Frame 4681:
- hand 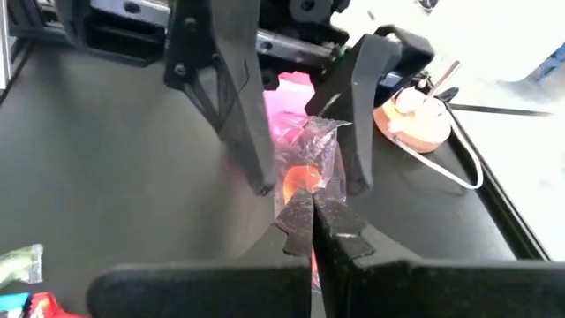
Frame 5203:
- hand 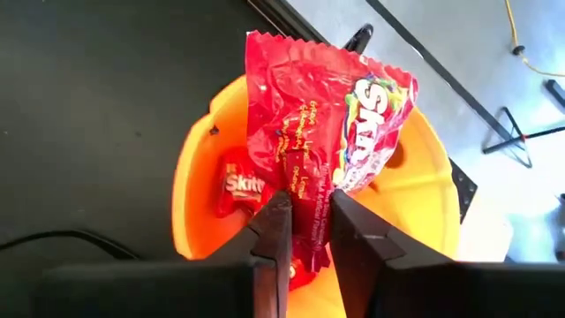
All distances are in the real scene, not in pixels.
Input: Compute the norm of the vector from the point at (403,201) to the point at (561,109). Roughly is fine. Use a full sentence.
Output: The real-world distance between the point at (403,201) and the point at (561,109) is approximately 262 cm.
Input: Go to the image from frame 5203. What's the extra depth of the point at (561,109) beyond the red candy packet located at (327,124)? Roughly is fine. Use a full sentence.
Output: The additional distance from the camera to the point at (561,109), beyond the red candy packet located at (327,124), is 191 cm.
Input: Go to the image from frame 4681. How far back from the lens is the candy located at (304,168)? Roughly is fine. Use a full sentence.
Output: The estimated depth of the candy located at (304,168) from the camera is 11 cm.
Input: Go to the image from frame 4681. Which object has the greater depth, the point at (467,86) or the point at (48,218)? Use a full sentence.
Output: Of the point at (467,86) and the point at (48,218), the one with the larger depth is the point at (467,86).
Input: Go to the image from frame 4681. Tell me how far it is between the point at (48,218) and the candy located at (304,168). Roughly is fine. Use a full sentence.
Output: The point at (48,218) and the candy located at (304,168) sit about 31 cm from each other.
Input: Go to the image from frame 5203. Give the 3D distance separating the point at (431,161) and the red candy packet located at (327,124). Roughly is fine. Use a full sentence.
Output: As the crow flies, the point at (431,161) to the red candy packet located at (327,124) is 15 cm.
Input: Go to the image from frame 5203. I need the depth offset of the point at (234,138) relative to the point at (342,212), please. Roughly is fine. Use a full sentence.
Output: Seen from the camera, the point at (234,138) lies further off than the point at (342,212) by about 8 cm.
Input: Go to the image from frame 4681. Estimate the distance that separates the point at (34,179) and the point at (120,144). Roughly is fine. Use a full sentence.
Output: The real-world distance between the point at (34,179) and the point at (120,144) is approximately 9 cm.
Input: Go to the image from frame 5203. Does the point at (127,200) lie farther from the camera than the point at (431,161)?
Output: yes
